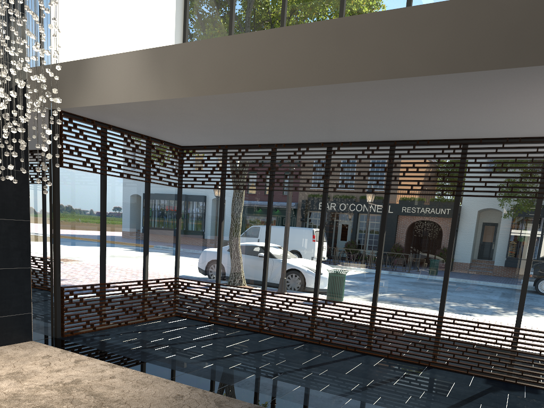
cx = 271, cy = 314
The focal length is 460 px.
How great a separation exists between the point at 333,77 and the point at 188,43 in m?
1.61

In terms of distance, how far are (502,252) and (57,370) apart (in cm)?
513

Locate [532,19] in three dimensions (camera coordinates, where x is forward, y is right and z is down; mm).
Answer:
(3073, 1744, -1973)

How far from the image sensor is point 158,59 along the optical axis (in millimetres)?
4615

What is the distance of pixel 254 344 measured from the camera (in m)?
6.38

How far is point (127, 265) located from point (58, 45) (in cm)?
338

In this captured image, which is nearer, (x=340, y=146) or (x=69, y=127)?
(x=69, y=127)

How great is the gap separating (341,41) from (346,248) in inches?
116

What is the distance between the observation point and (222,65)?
4263mm

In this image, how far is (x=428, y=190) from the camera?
18.5 ft

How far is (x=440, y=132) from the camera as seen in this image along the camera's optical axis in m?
5.16

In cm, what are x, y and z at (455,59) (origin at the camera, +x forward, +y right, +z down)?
(332, 133, -184)

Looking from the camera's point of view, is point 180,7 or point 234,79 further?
point 180,7

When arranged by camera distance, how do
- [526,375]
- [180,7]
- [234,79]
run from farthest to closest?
1. [180,7]
2. [526,375]
3. [234,79]

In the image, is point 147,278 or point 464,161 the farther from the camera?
point 147,278

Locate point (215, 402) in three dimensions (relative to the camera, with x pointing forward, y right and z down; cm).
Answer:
(415, -51, 81)

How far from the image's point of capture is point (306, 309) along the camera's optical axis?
22.1ft

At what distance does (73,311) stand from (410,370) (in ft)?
14.5

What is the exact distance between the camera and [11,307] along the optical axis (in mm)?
5415

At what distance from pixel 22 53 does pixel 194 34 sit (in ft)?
9.59

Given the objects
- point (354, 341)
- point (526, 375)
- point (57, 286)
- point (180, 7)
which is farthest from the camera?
point (180, 7)

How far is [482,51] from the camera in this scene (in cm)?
323

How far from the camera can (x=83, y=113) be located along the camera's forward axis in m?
5.55
